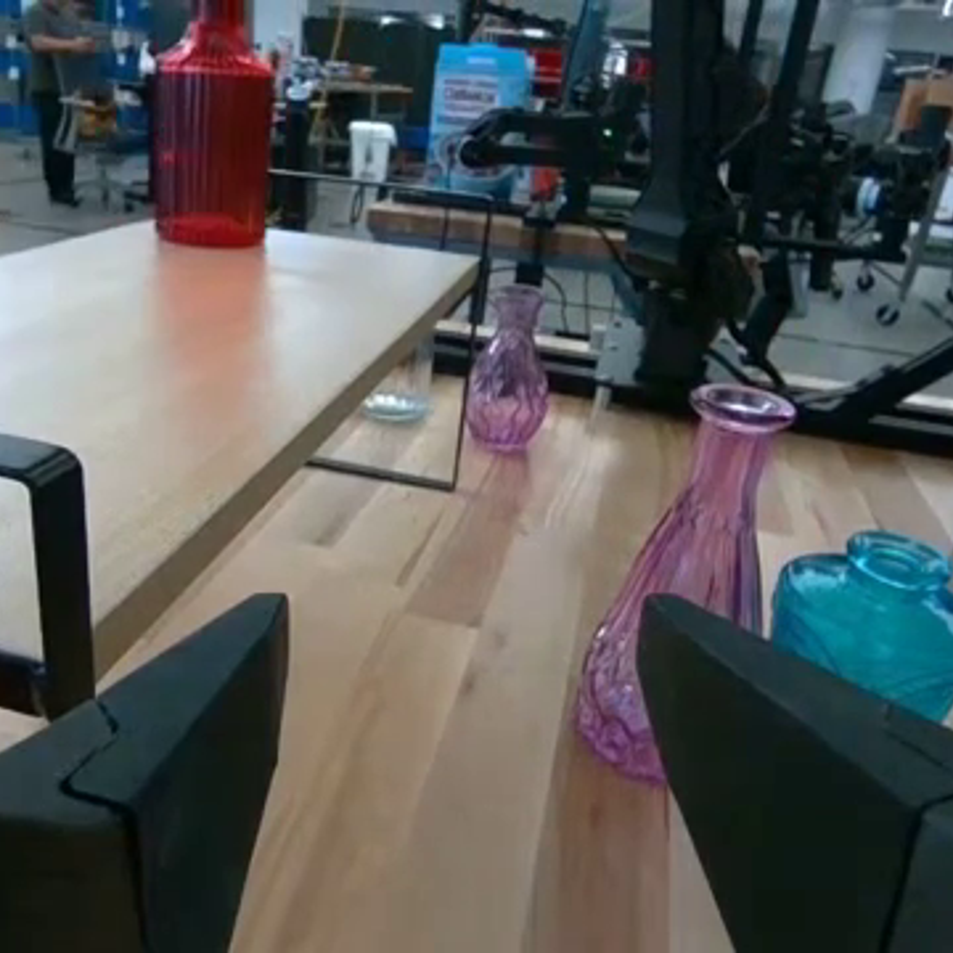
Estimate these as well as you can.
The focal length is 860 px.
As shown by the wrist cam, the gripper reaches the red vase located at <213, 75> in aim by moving up.
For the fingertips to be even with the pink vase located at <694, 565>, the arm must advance 17.6 cm.
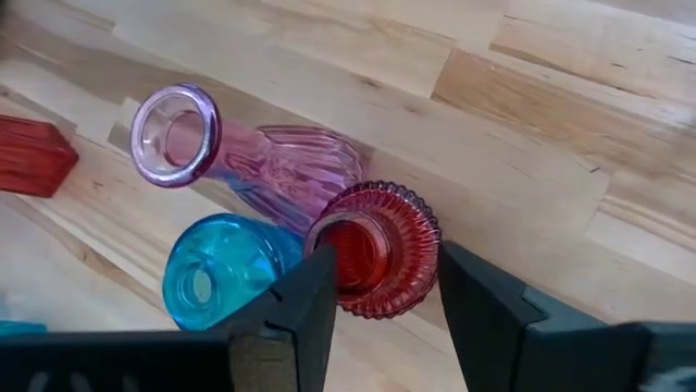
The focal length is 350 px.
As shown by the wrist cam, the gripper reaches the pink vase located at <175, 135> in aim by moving up.
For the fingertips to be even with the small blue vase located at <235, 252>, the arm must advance 5.6 cm.
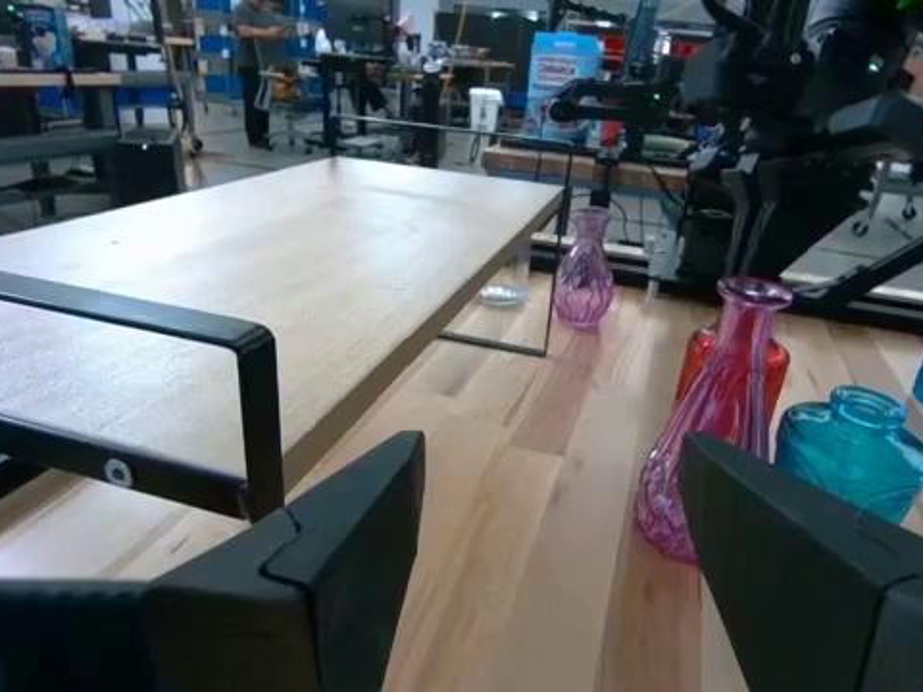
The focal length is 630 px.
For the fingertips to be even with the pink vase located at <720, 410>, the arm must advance 17.6 cm.
